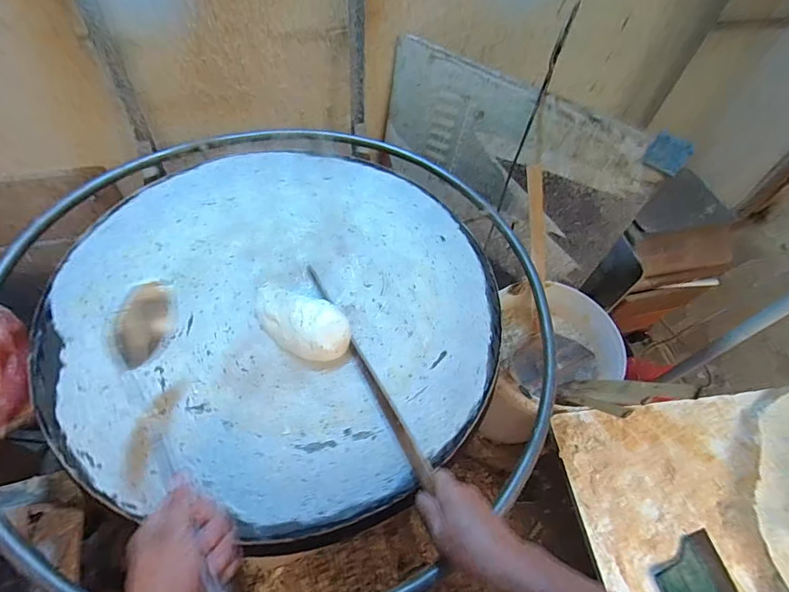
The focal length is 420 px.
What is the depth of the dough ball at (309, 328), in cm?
56.5
